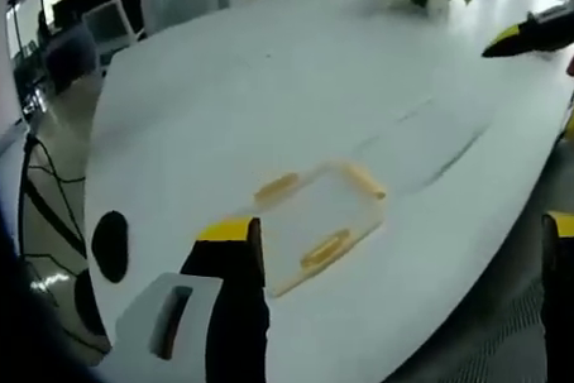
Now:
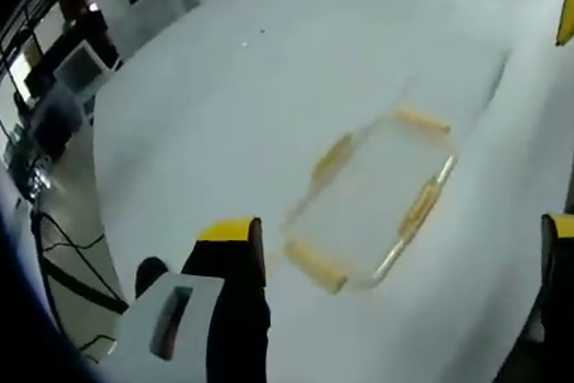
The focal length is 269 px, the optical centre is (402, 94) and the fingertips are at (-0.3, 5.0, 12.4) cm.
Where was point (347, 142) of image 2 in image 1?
[293, 178]
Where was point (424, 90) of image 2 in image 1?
[378, 153]
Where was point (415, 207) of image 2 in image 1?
[317, 250]
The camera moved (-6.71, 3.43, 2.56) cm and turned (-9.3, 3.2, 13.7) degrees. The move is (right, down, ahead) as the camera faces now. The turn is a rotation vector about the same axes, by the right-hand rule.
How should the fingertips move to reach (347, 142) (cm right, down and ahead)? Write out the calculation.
In image 1: (293, 178)
Lens distortion: too large to triangulate
Depth ≈ 26.9 cm
Right of the camera ≈ -5.7 cm
Down from the camera ≈ 4.9 cm
Offset = (right, down, depth) - fingertips = (-5.7, 4.9, 26.9) - (-0.3, 5.0, 12.4) = (-5.4, -0.1, 14.5) cm
Between the fingers? no
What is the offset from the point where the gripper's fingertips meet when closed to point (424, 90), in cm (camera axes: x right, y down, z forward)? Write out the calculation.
In image 1: (378, 153)
Lens distortion: small
Without the rotation = (378, 153) rotated by (9.3, -3.2, -13.7) degrees = (373, 115)
Parallax in x = 373 - 424 = -51 px
Pixels from centre = 373 - 402 = -29 px
Depth = (focal length × move right - pixels from centre × move ahead) / parallax = (269 × (-6.71) - (-29) × 2.56) / (-51) = (-1804.99 - (-74.24)) / (-51) = -1730.75 / (-51) = 33.9 cm
Right of the camera = (x - centre x) × depth / focal length = (424 - 402) × 33.9 / 269 = 2.8 cm
Down from the camera = (y - centre y) × depth / focal length = (90 - 94) × 33.9 / 269 = -0.5 cm
Offset = (right, down, depth) - fingertips = (2.8, -0.5, 33.9) - (-0.3, 5.0, 12.4) = (3.1, -5.5, 21.5) cm
Between the fingers? no
